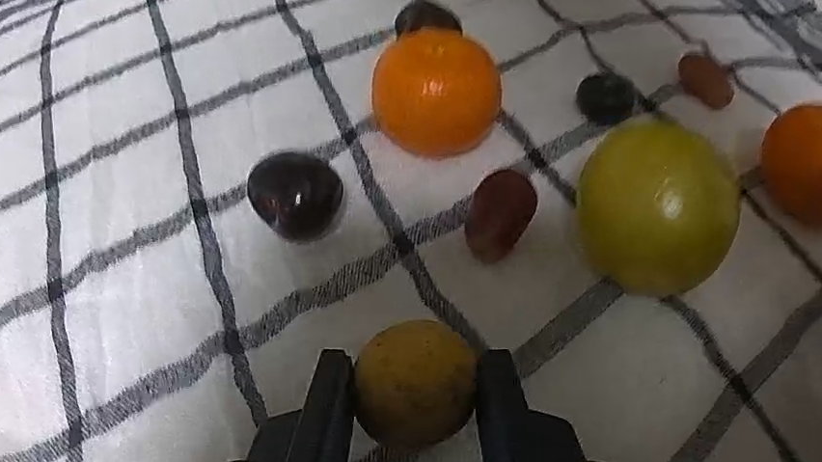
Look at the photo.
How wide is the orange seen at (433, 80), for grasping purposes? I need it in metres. 0.043
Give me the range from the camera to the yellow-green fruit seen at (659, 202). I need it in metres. 0.143
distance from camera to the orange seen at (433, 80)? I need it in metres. 0.185
